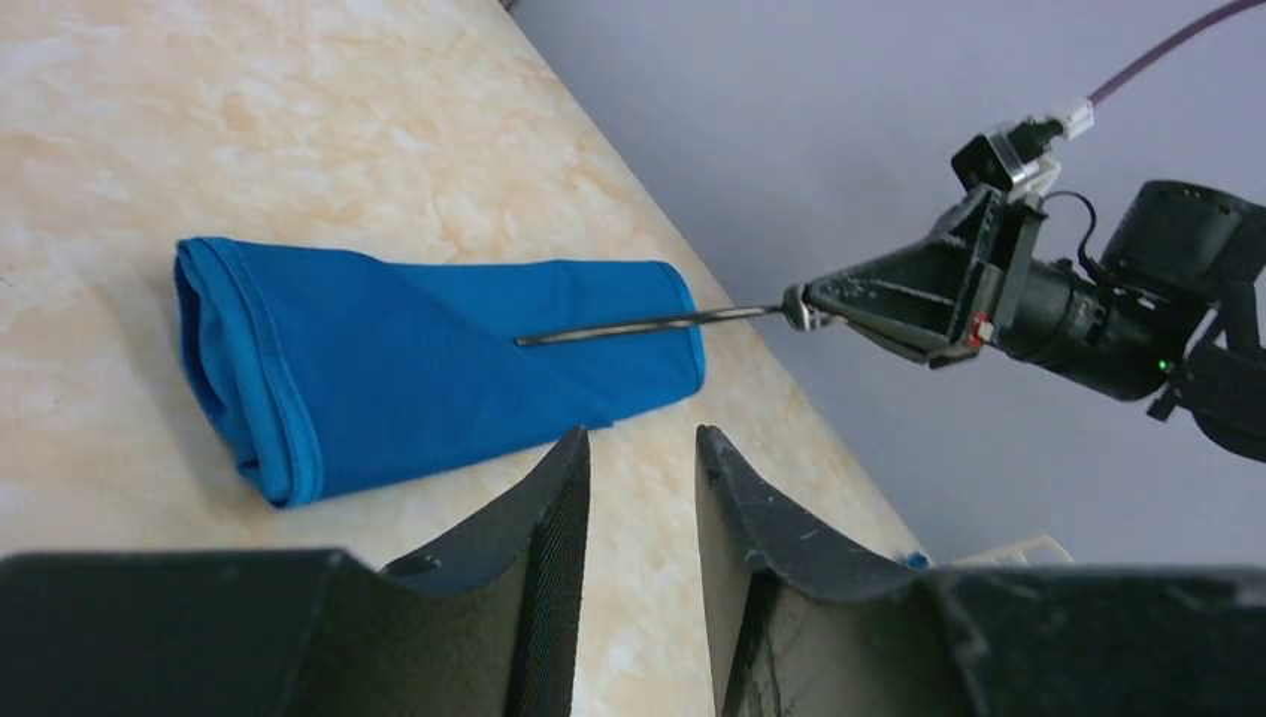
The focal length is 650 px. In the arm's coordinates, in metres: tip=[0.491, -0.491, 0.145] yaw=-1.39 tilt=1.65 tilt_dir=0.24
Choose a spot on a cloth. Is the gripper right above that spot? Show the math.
Cloth: pixel (366, 381)
Where the gripper would land: (405, 607)
Error right in the picture ≈ -0.044 m
Error up in the picture ≈ 0.053 m
Picture right, in the arm's axes = (cos(yaw), sin(yaw)) = (cos(-1.39), sin(-1.39)) = (0.180, -0.984)
Picture up, in the arm's axes = (-sin(yaw), cos(yaw)) = (0.984, 0.180)
Move = error right × picture right + error up × picture up = -0.044 × (0.180, -0.984) + 0.053 × (0.984, 0.180) = (0.044, 0.053) m
New position = tip + move = (0.491, -0.491) + (0.044, 0.053) = (0.535, -0.438) m
Length of the move = √(0.044² + 0.053²) = 0.069 m
Lined up (within 0.02 m)? 0.069 ≥ 0.02, so no
